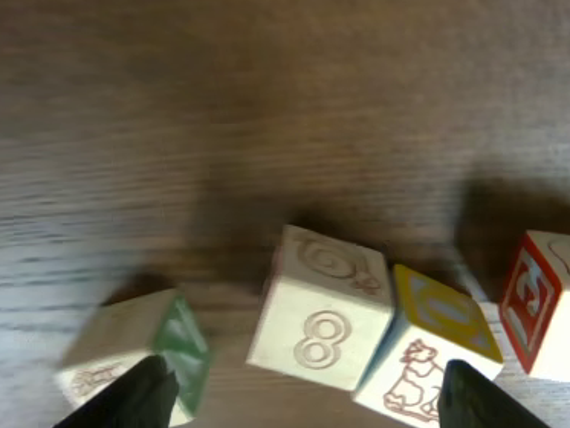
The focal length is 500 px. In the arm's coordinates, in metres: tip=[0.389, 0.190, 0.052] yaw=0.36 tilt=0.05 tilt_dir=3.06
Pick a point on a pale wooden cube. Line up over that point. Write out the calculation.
Pale wooden cube: at (326, 317)
Where the gripper would land: (308, 295)
Offset right in the picture ≈ 0.005 m
Offset up in the picture ≈ -0.006 m
Picture right, in the arm's axes = (cos(yaw), sin(yaw)) = (cos(0.36), sin(0.36)) = (0.936, 0.352)
Picture up, in the arm's axes = (-sin(yaw), cos(yaw)) = (-0.352, 0.936)
Move = offset right * picture right + offset up * picture up = 0.005 * (0.936, 0.352) + (-0.006) * (-0.352, 0.936) = (0.007, -0.004) m
New position = tip + move = (0.389, 0.190) + (0.007, -0.004) = (0.396, 0.186) m
Length of the move = sqrt(0.007^2 + (-0.004)^2) = 0.008 m
Lined up before the move (within 0.02 m)? 0.008 < 0.02, so yes
